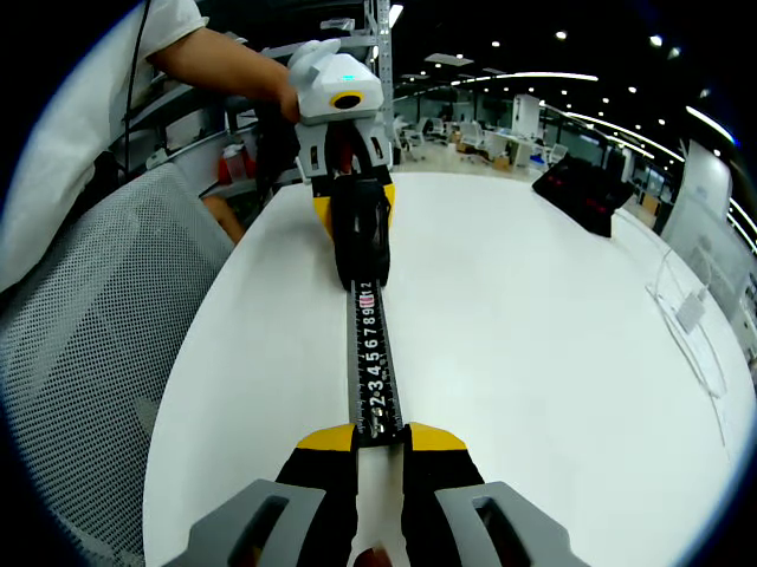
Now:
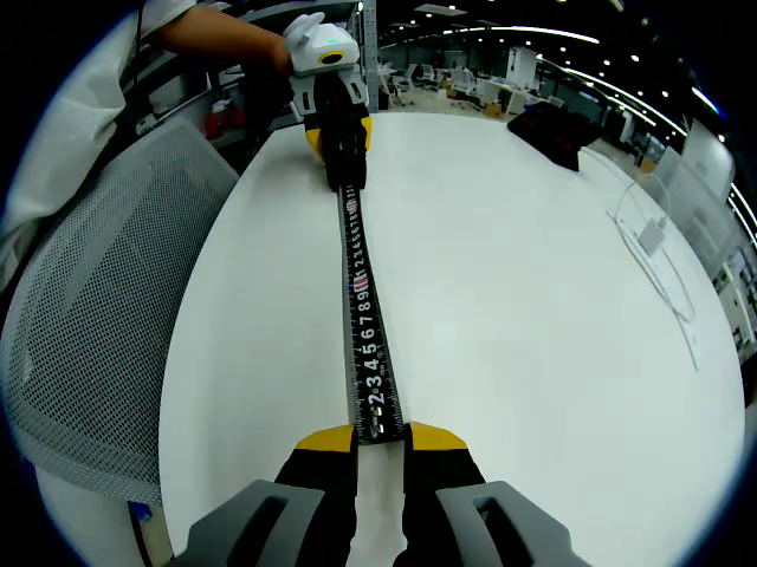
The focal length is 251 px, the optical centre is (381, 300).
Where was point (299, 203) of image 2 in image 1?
[298, 304]
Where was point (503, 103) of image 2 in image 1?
[510, 155]
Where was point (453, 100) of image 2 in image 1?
[463, 155]
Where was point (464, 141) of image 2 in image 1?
[493, 210]
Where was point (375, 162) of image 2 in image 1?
[395, 244]
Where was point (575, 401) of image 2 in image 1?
[613, 541]
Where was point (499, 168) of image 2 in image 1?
[538, 248]
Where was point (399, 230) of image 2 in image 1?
[431, 363]
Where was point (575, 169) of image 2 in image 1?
[607, 235]
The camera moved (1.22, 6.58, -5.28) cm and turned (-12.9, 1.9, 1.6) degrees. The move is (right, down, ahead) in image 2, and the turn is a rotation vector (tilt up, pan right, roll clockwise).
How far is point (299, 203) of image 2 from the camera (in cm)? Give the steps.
In image 1: (298, 304)
Lens distortion: too large to triangulate
Estimated depth ≈ 24.6 cm
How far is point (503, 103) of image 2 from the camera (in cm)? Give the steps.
In image 1: (510, 155)
Lens distortion: too large to triangulate
Estimated depth ≈ 260.4 cm
